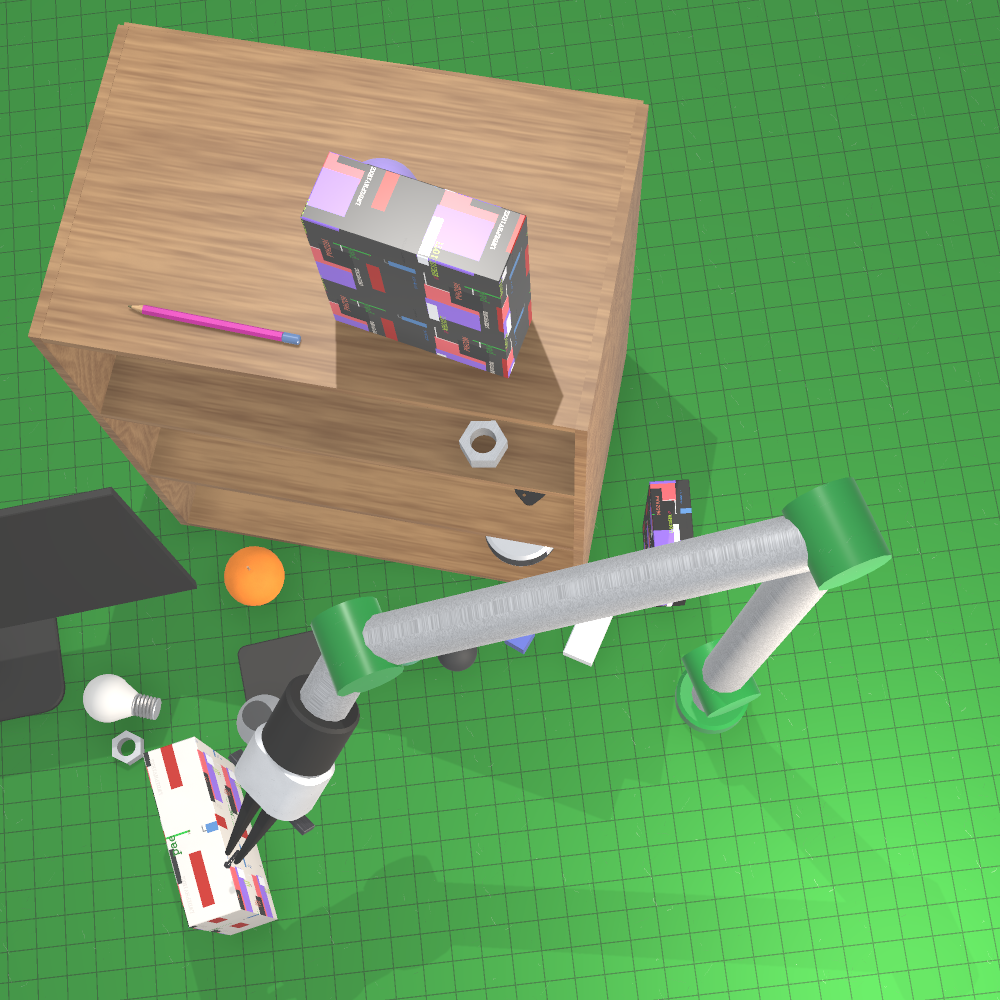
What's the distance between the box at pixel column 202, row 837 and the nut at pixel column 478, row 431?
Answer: 0.49m or so.
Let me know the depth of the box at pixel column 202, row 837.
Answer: I'd estimate 1.65m.
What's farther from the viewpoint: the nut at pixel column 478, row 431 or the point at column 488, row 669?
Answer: The point at column 488, row 669 is the more distant one.
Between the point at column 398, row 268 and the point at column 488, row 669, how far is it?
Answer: Just about 0.76m.
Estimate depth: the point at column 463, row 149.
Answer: Roughly 1.44m from the viewpoint.
